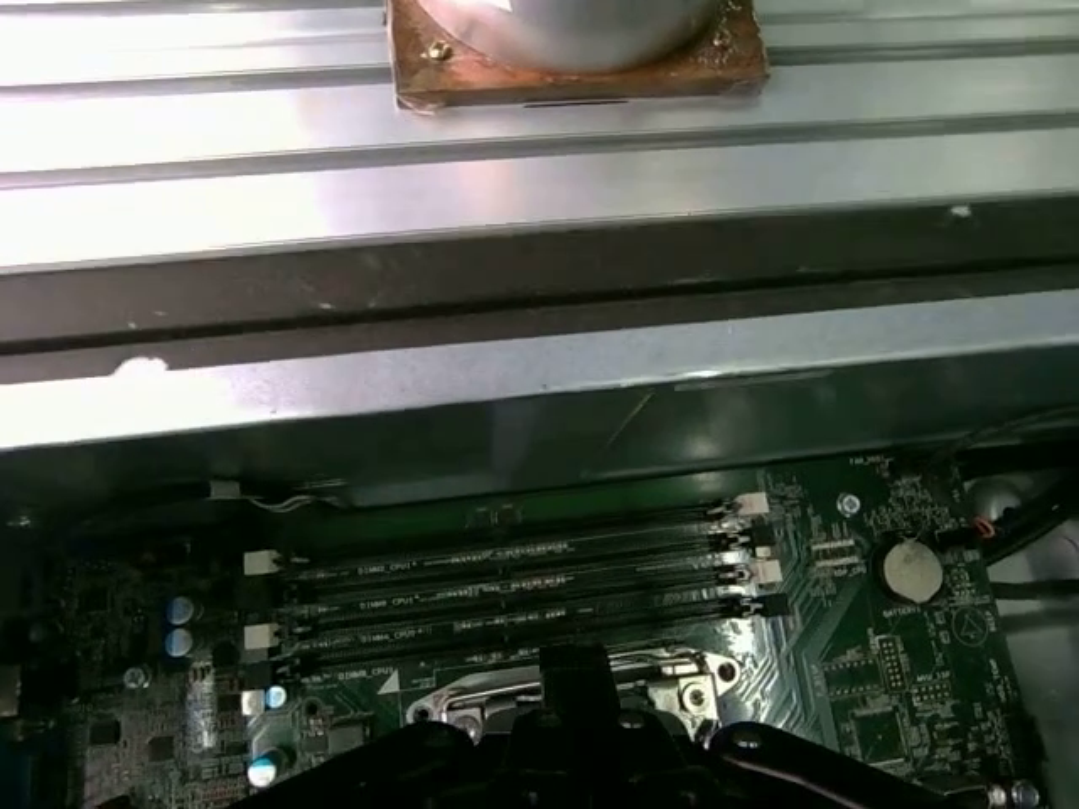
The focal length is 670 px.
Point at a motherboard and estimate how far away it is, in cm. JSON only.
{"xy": [796, 599], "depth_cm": 21.6}
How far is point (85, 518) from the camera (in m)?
0.169
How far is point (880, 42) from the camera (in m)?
0.297
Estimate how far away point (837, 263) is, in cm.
7.6
